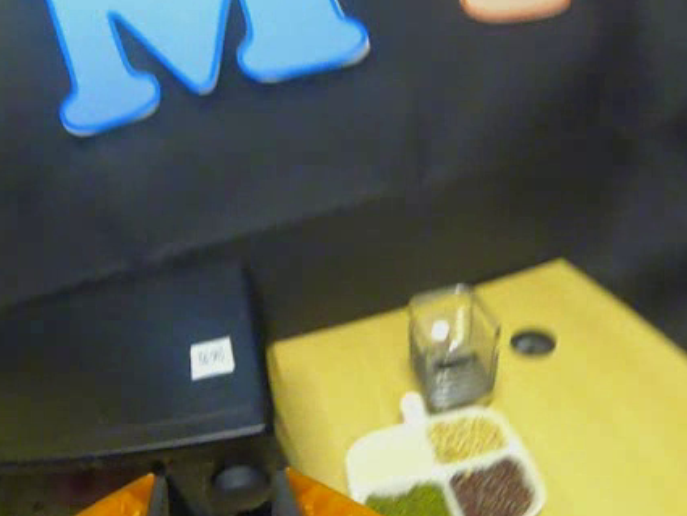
How far do you reckon the surface at column 521, row 148 is from the surface at column 110, row 102? Measure in inches. Digits only.
18.5
Estimate the camera's range to the surface at column 39, row 453. Measure in inches. Digits only.
10.4
is the surface at column 406, row 146 closer than 10 in to the camera
no
So how far away from us is the surface at column 164, row 52 in this picture? Measure in inches. Digits only.
17.7
which one is more distant the surface at column 521, row 148 or the surface at column 59, row 156
surface at column 521, row 148
Where along the depth axis is the surface at column 110, row 102, counting from the camera? Measure in inches. Digits only.
17.9
